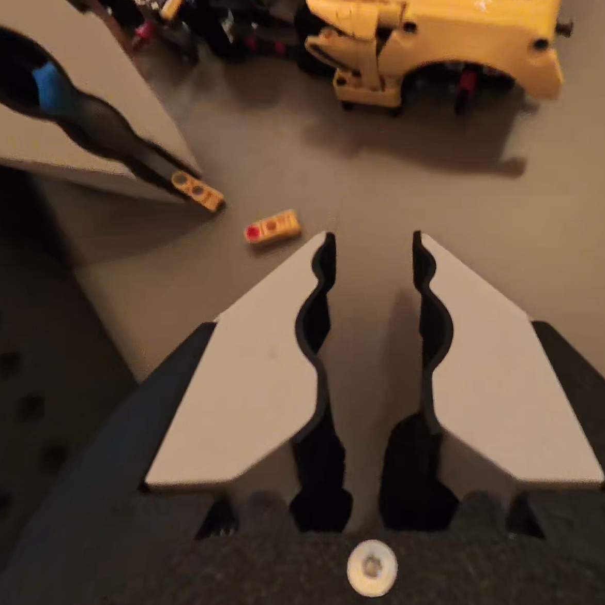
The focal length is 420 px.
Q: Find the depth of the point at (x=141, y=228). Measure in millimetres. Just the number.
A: 210
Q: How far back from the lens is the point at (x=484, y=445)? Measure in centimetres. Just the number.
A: 6.4
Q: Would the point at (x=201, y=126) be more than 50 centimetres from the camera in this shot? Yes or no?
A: No.
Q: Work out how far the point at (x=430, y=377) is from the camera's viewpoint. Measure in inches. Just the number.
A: 3.1
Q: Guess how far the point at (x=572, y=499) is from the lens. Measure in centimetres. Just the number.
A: 5.6
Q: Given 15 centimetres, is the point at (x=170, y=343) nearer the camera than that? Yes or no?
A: No.
